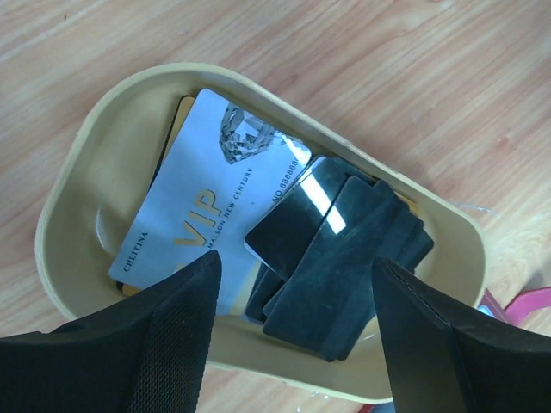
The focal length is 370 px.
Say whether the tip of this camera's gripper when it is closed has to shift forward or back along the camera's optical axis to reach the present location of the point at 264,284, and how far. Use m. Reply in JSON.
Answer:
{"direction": "forward", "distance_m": 0.025}

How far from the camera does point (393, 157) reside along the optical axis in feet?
0.647

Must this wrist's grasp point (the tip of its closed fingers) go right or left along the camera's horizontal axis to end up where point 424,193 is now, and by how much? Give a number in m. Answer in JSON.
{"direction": "right", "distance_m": 0.056}

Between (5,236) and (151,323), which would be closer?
(151,323)

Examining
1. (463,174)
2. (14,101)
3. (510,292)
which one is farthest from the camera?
(510,292)

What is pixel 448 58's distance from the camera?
0.633ft

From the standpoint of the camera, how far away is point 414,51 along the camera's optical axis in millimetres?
186

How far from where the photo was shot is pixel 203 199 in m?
0.157

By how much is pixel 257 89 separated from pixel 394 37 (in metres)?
0.092

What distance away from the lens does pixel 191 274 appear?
0.382 feet

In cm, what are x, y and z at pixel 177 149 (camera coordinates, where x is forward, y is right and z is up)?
(14.9, -3.8, 2.3)

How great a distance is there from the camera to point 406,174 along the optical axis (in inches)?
7.98

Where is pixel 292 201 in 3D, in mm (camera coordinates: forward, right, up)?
(167, 8, 2)

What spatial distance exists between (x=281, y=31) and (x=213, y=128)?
0.056 metres

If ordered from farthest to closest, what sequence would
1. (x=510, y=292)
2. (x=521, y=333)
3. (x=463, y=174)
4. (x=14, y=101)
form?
1. (x=510, y=292)
2. (x=463, y=174)
3. (x=14, y=101)
4. (x=521, y=333)

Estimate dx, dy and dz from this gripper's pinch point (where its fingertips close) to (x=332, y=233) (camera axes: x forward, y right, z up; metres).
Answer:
(0.028, 0.019, 0.007)

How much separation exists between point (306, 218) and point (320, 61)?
0.073 meters

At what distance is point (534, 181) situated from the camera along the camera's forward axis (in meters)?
0.234

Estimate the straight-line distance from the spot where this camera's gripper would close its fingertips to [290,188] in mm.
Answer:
34

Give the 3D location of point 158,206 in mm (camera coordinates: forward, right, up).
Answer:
(153, -47, 0)

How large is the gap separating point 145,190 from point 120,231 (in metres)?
0.020

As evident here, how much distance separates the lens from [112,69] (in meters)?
0.149

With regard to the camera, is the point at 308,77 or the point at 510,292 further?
the point at 510,292

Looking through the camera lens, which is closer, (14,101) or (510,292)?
(14,101)

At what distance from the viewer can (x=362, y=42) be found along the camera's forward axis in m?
0.177

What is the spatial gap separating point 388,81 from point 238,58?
0.077 m

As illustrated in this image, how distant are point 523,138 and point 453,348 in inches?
8.18
